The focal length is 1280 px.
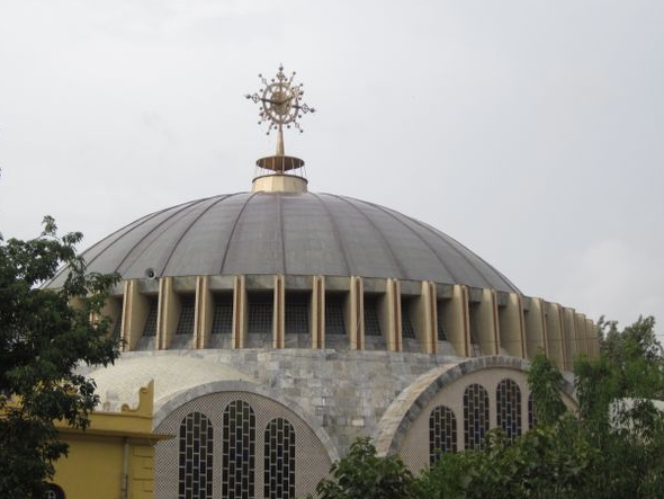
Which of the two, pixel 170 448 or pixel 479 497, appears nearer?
pixel 479 497

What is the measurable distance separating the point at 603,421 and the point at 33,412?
10.8 meters

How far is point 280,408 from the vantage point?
2861 cm

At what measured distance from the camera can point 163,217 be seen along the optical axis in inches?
1549

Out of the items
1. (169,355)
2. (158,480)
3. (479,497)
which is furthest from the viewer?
(169,355)

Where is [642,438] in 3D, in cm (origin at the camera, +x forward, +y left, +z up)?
(2210, -535, -327)

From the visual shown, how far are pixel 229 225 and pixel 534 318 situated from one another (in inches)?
363

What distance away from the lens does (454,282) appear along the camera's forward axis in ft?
119

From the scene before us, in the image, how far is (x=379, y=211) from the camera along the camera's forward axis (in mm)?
40086

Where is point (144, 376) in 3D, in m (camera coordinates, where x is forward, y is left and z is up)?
(29.69, 4.38, -2.97)

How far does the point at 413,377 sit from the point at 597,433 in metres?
10.6

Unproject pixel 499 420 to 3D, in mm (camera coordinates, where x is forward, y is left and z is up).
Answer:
(30400, -3977, -4072)

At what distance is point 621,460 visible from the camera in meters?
21.3

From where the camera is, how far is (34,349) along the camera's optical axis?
15.7 meters

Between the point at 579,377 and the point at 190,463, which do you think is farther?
the point at 190,463

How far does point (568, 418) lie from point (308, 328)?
12339 millimetres

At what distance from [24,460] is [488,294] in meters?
22.2

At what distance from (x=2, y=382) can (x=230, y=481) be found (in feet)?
41.7

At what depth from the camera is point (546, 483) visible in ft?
60.5

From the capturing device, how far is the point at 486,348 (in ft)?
115

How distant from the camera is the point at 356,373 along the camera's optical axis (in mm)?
31738

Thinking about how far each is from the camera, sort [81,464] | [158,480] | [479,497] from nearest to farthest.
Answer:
[479,497]
[81,464]
[158,480]

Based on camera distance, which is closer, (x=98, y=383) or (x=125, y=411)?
(x=125, y=411)
